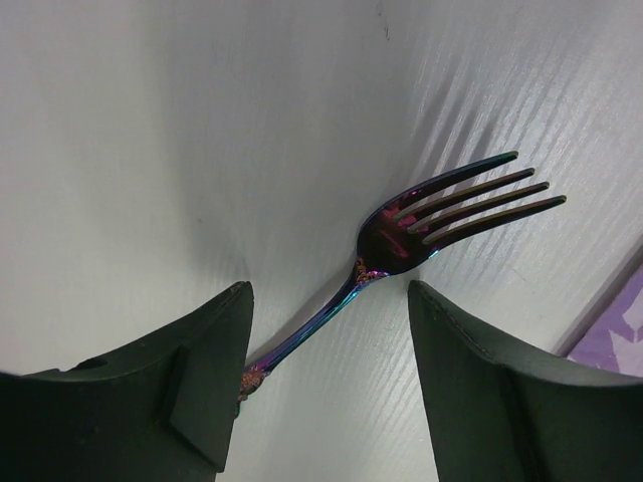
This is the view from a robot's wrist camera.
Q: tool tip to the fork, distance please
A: 0.037 metres
